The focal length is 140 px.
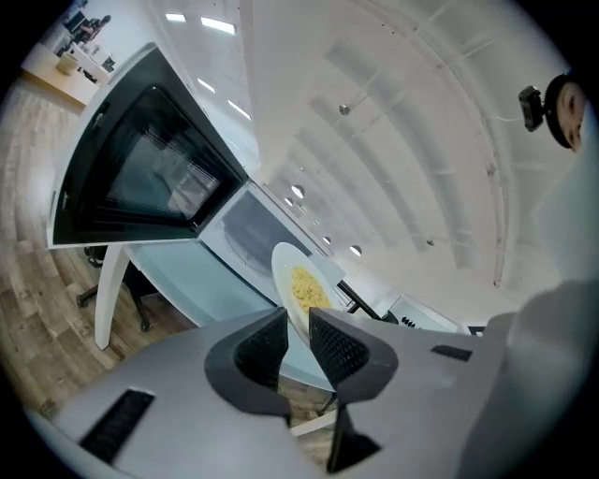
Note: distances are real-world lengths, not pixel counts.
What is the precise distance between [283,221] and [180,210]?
26.9cm

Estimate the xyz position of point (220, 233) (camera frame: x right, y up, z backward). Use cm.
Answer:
(-26.5, 1.9, -44.4)

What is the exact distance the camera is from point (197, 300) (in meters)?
0.232

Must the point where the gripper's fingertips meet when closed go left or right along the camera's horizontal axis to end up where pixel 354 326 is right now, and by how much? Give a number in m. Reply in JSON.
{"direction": "right", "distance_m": 0.026}

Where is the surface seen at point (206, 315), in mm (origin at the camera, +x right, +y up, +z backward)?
(-180, -151, -228)

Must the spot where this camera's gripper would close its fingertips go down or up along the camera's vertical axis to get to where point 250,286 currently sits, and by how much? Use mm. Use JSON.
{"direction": "down", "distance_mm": 108}

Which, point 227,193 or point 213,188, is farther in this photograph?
point 227,193

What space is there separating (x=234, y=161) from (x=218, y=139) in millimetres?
79

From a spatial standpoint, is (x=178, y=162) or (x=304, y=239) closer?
(x=178, y=162)

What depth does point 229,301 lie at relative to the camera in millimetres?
312

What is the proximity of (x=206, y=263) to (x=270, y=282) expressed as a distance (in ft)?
0.717

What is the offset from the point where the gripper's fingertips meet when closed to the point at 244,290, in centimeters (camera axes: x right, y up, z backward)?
(-17.3, -10.5, -29.5)

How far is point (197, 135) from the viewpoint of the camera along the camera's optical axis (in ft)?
0.485

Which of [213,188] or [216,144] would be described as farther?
[213,188]

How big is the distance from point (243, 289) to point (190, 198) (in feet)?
0.958

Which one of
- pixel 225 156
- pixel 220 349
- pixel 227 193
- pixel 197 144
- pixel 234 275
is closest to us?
pixel 220 349

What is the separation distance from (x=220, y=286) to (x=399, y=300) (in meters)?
6.872

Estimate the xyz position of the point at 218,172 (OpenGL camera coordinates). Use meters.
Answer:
(-0.171, 0.142, -0.263)

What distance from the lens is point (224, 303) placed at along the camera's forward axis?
0.290 metres

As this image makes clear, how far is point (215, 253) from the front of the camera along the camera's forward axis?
0.401 m

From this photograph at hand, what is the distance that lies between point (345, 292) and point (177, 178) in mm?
1589

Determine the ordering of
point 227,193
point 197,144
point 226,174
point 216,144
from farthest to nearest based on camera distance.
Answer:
point 227,193, point 226,174, point 216,144, point 197,144

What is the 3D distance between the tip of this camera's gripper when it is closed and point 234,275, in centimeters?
38.5

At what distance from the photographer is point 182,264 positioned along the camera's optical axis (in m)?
0.270

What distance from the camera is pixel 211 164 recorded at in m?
0.226

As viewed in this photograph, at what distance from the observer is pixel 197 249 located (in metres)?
0.363

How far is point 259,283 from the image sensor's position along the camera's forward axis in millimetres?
439
